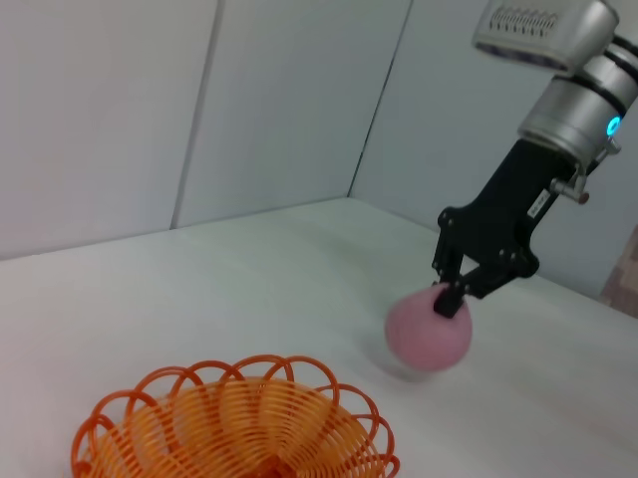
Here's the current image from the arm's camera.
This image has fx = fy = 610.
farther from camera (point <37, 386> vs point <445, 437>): point <445, 437>
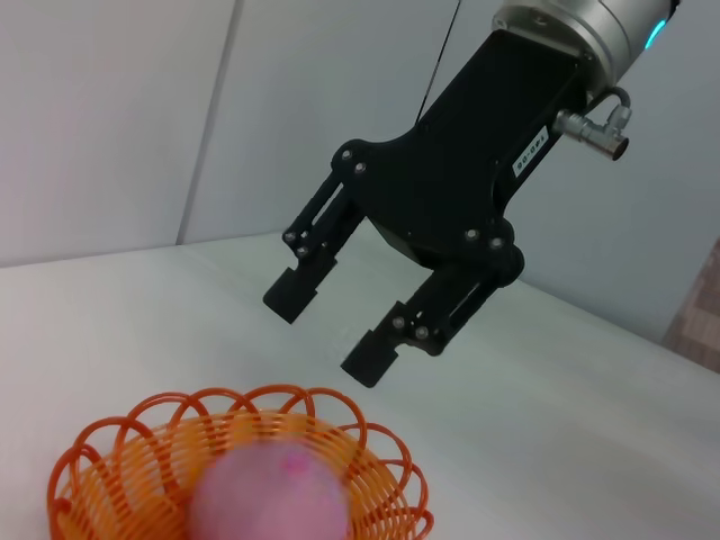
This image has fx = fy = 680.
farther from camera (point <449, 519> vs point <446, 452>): point <446, 452>
